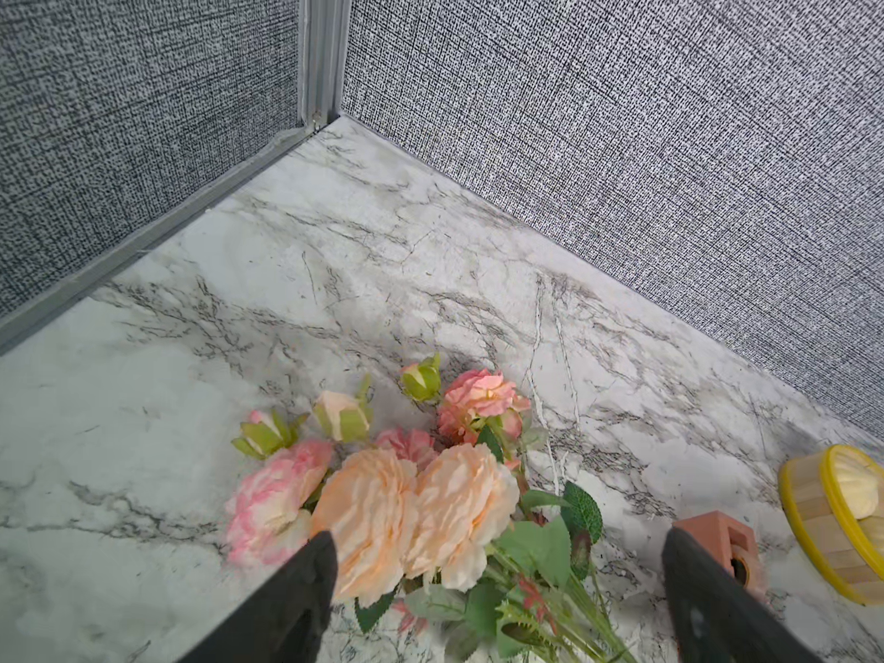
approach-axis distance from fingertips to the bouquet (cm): 6.4
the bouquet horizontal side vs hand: left
